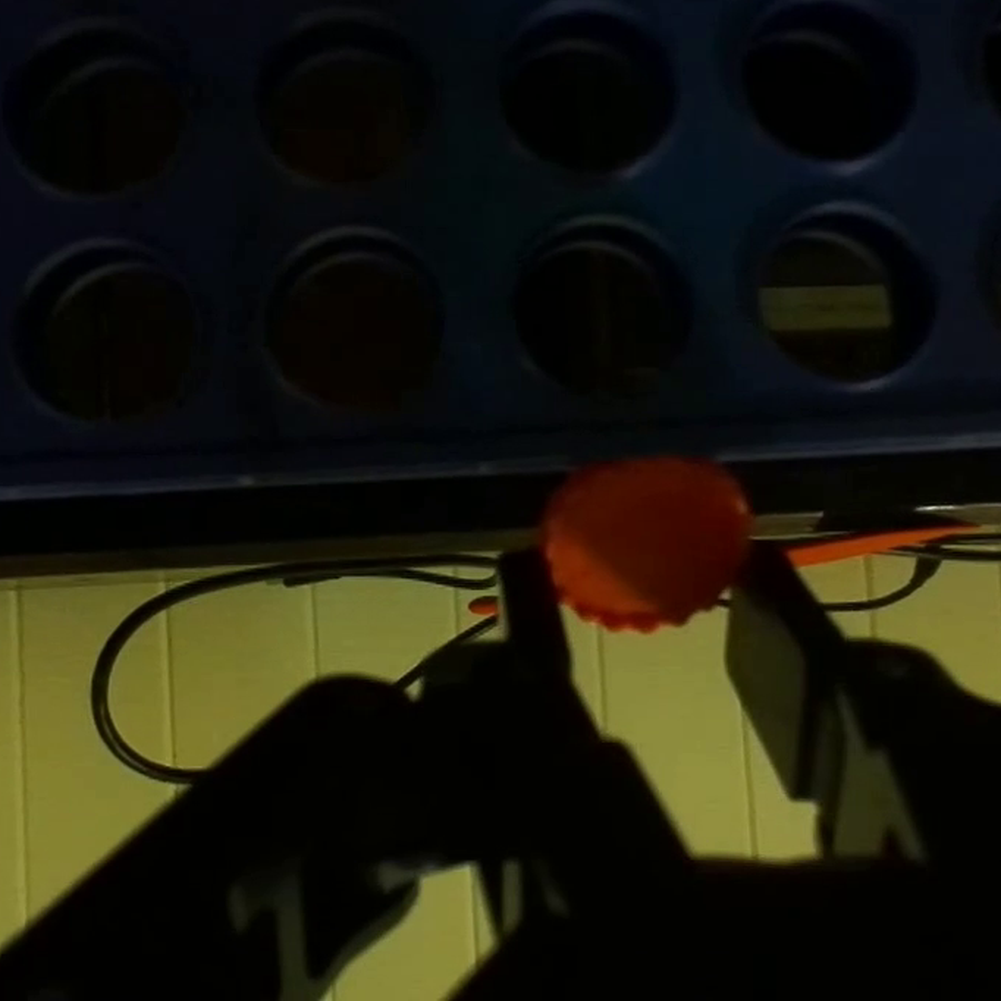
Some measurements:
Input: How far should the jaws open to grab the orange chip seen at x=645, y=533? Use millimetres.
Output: 31 mm
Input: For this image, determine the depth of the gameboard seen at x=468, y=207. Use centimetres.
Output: 15.4 cm
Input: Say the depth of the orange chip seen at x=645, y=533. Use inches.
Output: 6.2 in
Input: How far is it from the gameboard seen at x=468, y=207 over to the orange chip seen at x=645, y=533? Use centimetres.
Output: 5.4 cm
